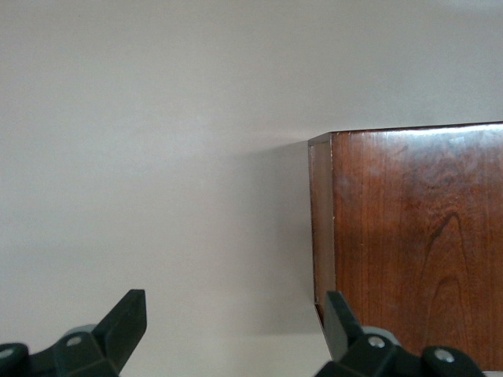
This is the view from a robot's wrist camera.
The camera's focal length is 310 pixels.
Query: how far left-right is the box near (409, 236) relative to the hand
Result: 21.8 cm right to line up with the box near (409, 236).
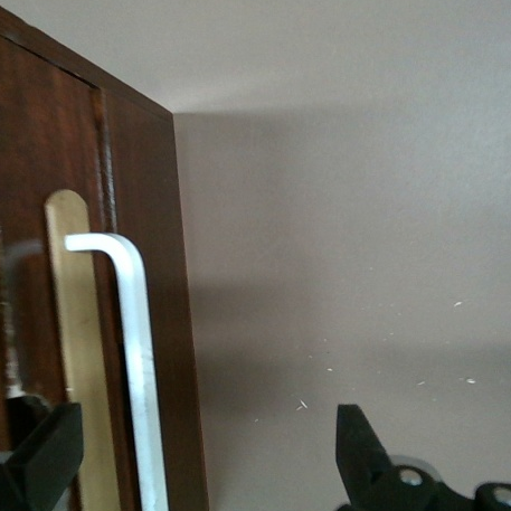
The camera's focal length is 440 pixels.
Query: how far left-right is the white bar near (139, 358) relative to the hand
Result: 3.2 cm left to line up with the white bar near (139, 358).
